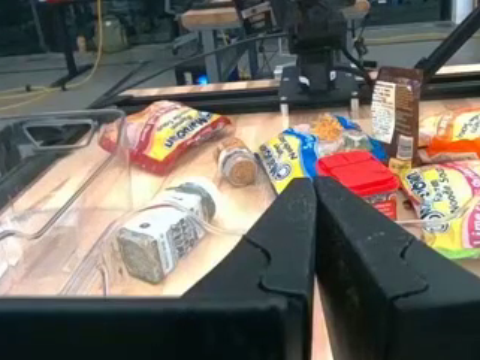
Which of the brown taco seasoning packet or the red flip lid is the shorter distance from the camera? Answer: the red flip lid
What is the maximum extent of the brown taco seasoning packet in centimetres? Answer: 10.3 cm
